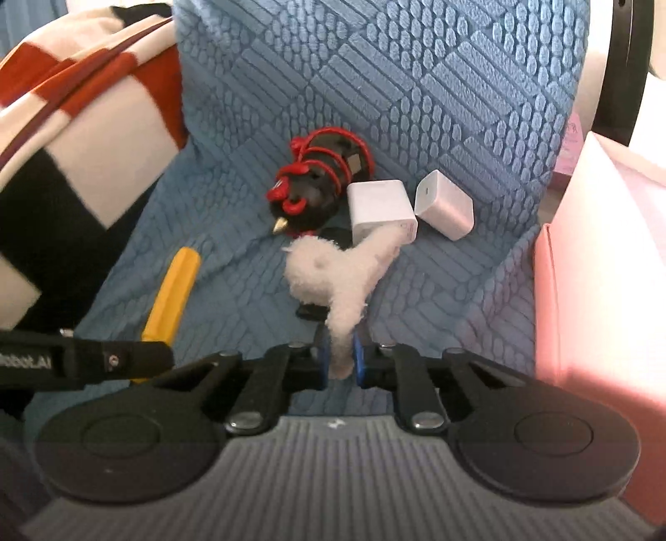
What's the depth to point (521, 171)?
[A] 27 cm
[B] 19 cm
[B] 19 cm
Which is the more faraway one, point (86, 165) or point (235, 362)?
[A] point (86, 165)
[B] point (235, 362)
[A] point (86, 165)
is point (495, 261) closer than 36 cm to the camera
[A] Yes
[B] No
[A] Yes
